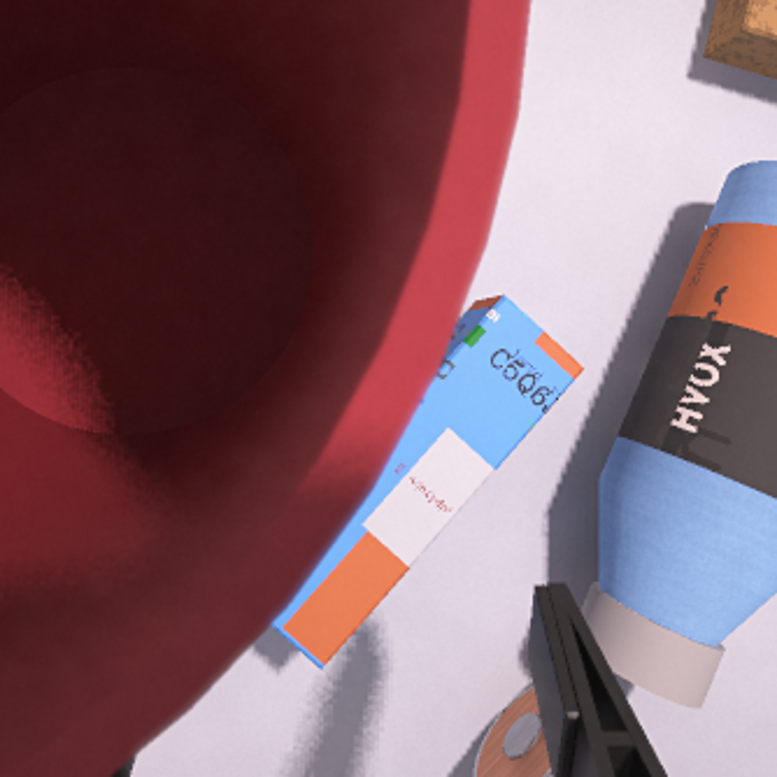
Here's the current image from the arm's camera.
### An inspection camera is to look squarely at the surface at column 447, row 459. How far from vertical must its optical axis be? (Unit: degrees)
0 degrees

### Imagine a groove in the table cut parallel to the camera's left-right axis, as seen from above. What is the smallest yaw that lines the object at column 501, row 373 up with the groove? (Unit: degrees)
48 degrees

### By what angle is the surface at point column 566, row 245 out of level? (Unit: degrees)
0 degrees

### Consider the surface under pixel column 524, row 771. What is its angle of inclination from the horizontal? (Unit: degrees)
89 degrees

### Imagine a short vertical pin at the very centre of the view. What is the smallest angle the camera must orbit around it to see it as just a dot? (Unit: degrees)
7 degrees

